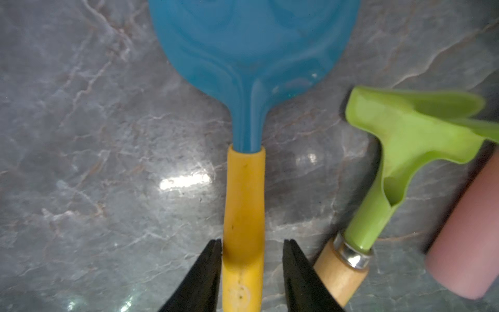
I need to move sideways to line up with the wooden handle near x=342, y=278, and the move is 5 centimeters to the right.
